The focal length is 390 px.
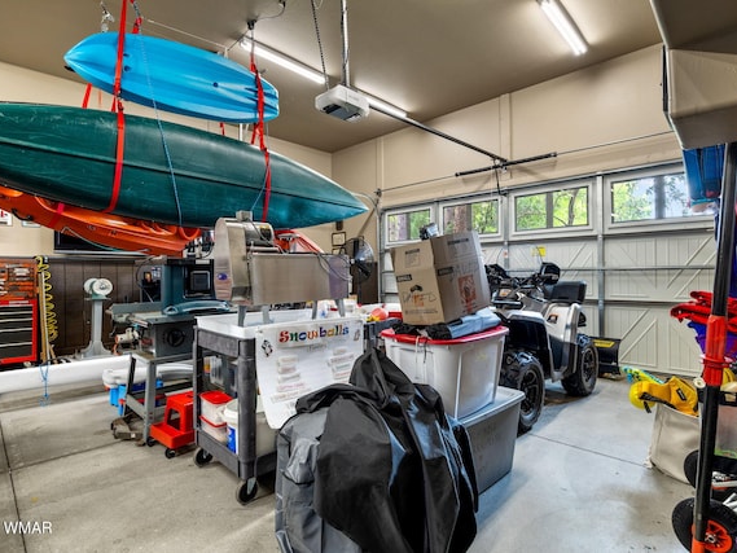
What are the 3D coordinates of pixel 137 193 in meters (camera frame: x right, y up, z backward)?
(-1.49, 0.53, -2.45)

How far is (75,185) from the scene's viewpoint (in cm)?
225

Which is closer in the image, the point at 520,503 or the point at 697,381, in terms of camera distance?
the point at 697,381

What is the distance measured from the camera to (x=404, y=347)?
204 centimetres

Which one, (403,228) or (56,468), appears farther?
(403,228)

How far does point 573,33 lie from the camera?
4.54 metres

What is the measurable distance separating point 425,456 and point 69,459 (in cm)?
249

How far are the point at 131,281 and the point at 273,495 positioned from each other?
4.86 m

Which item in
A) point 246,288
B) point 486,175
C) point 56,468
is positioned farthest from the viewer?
point 486,175

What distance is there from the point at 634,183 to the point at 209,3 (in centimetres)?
543

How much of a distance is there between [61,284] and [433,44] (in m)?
5.85

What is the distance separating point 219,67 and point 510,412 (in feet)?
10.2

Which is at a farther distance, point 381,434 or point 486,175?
point 486,175

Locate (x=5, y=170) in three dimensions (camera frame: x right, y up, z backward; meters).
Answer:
(-1.99, 0.58, -2.08)

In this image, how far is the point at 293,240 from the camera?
11.2 feet

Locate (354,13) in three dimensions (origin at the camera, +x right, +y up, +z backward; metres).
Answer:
(-0.16, 2.91, -4.26)

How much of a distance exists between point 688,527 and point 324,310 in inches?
78.3

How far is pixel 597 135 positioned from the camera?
208 inches

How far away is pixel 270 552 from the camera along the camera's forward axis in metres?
1.58

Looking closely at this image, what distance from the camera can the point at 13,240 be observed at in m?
4.97

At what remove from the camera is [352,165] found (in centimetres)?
851

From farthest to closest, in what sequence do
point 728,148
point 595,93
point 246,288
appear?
1. point 595,93
2. point 246,288
3. point 728,148

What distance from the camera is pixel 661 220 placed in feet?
15.5
